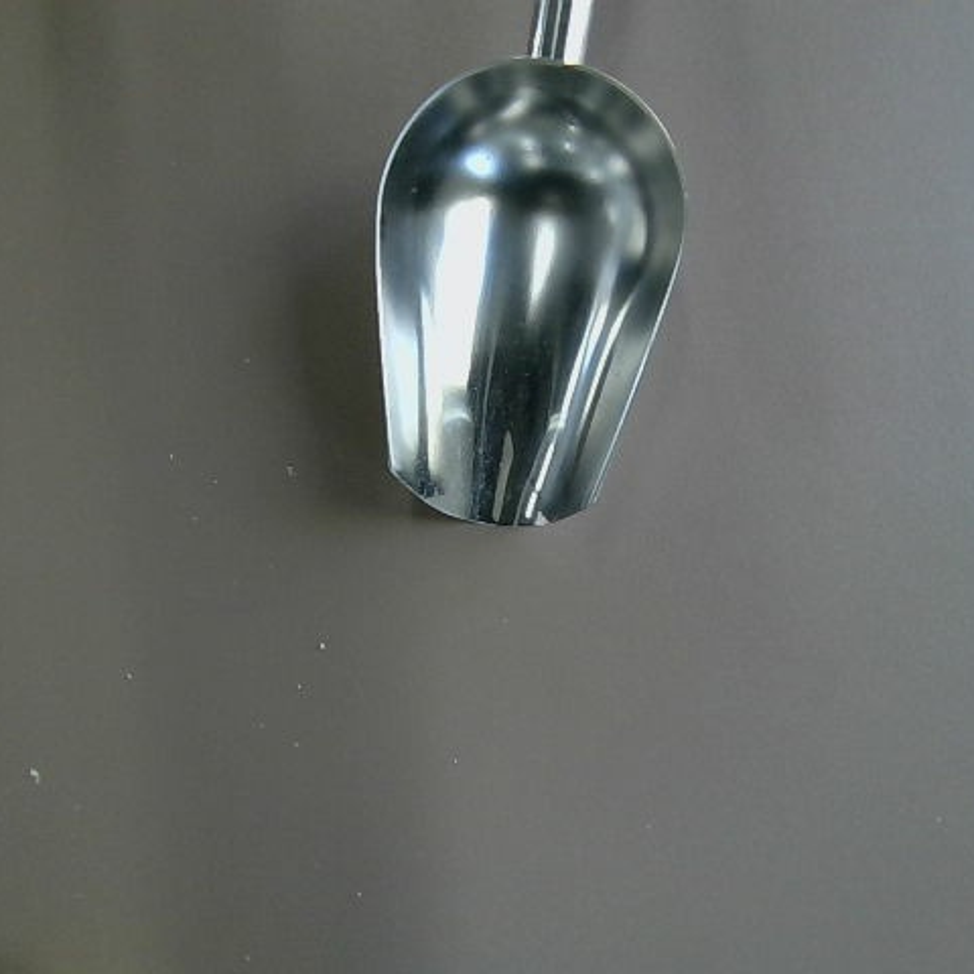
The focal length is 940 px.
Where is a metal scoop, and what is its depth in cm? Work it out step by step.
Pixel: (530, 197)
Opposite edges: (530, 55), (530, 524)
Apparent span = 524 - 55 = 469 px
Physical span ≈ 14.7 cm
Depth = focal length * physical span / apparent span = 940 * 14.7 / 469 = 29.5 cm
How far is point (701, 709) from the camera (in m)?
0.324
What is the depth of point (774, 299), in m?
0.330
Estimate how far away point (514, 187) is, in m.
0.309
